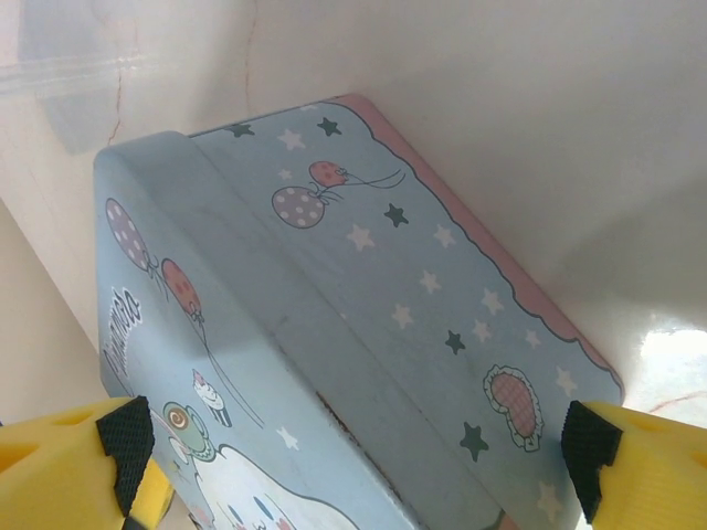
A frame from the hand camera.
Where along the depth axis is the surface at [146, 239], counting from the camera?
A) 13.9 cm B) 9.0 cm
B

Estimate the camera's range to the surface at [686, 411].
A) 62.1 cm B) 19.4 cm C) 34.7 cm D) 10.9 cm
D

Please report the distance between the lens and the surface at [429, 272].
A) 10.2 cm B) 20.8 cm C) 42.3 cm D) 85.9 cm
A

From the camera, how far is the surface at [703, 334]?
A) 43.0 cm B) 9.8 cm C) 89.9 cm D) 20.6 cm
B

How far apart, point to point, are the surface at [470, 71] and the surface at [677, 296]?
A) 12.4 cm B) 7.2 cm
B

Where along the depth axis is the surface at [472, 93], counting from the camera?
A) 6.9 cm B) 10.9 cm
B

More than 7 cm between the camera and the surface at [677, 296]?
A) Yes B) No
A

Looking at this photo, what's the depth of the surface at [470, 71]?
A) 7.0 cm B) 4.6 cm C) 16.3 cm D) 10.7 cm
D

